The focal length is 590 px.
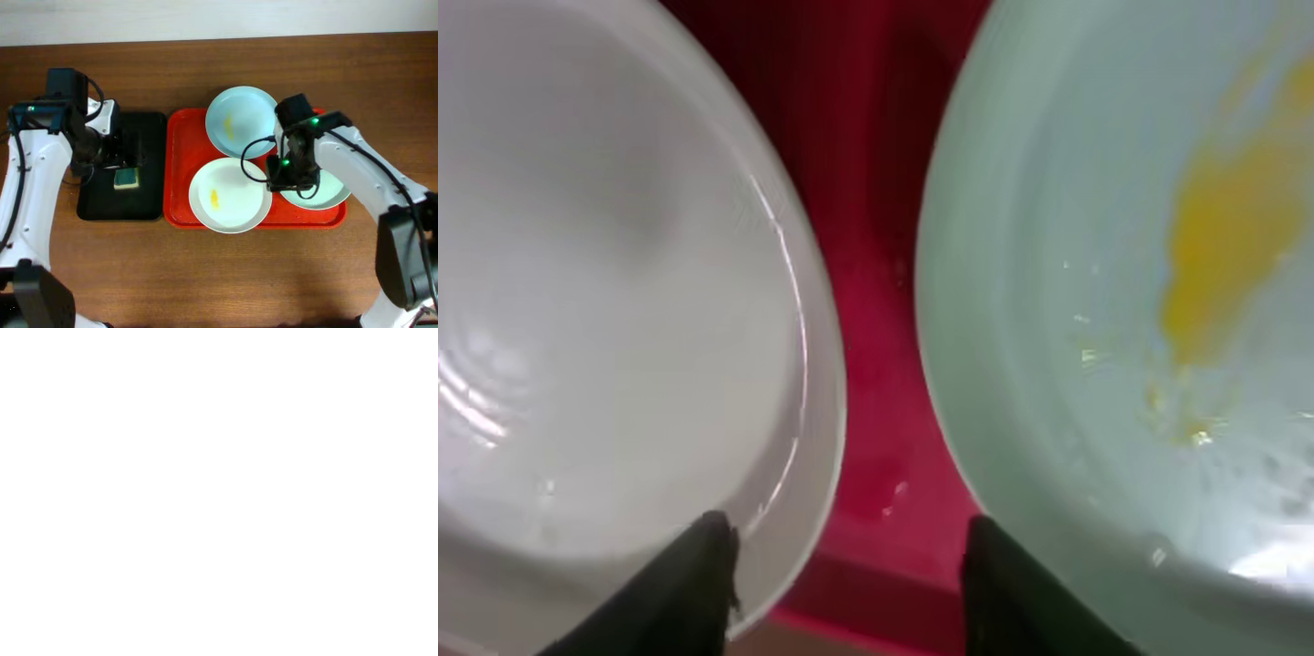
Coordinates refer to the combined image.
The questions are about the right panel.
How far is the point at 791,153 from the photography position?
12.6 centimetres

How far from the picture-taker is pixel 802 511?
13.9 centimetres

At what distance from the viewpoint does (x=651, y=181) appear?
12.7cm

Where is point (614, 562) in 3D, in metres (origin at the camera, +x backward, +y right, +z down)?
(-0.174, -0.079, 0.071)

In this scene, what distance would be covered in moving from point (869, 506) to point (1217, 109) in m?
0.121

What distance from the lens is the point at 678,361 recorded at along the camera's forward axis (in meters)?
0.147

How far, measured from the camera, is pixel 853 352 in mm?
143

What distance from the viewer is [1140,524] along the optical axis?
14.1cm

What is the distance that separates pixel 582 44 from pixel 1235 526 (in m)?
0.176

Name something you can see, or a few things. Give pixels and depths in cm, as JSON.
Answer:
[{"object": "green plate", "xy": [1177, 366], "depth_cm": 12.7}, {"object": "white plate", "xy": [523, 274], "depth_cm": 14.4}]

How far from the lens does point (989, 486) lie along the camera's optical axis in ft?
0.436

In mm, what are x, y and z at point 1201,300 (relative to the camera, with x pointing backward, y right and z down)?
(-120, 64, -6)

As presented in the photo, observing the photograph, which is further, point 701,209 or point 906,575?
point 906,575

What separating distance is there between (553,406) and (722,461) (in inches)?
2.04

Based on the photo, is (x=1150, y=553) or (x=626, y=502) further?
(x=626, y=502)

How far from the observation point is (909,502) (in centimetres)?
16.1

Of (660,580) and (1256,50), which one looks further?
(1256,50)

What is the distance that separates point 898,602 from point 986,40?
148 millimetres
